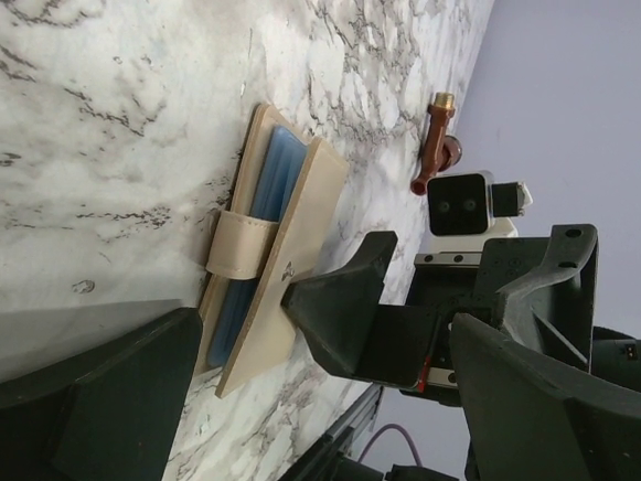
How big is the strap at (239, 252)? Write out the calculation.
True span ≈ 2.1 cm
Edges: (233, 278), (249, 217)
Span in pixels = √((249 - 233)² + (278 - 217)²) = 63 px
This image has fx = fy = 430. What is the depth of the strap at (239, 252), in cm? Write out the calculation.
Distance from the camera = focal length · true span / span in pixels = 430 · 2.1 / 63 = 14.3 cm
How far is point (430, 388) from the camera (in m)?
0.232
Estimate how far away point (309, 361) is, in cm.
31.3
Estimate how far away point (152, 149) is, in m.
0.113
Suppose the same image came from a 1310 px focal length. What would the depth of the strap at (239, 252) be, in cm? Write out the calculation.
Distance from the camera = focal length · true span / span in pixels = 1310 · 2.1 / 63 = 43.7 cm
